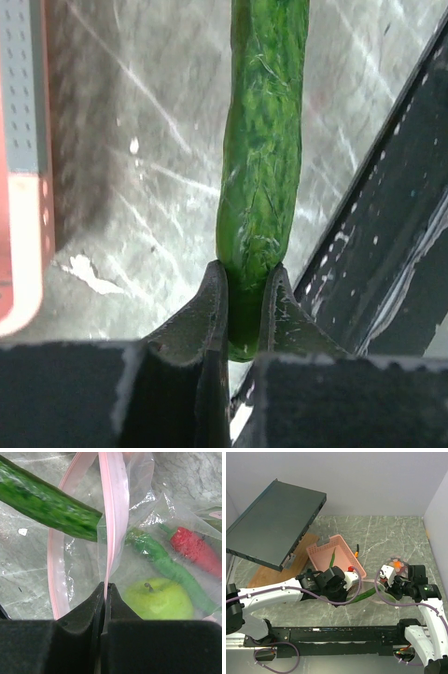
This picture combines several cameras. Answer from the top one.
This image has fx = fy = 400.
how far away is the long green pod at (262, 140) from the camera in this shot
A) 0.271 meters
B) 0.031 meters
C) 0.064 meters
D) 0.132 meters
D
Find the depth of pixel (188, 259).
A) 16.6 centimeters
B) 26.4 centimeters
B
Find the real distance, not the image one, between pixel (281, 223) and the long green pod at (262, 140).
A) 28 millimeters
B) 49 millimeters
A
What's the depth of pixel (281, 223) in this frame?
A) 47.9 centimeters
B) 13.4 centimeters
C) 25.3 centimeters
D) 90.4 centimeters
B
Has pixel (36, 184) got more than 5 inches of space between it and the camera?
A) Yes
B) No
A
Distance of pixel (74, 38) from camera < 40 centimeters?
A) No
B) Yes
B
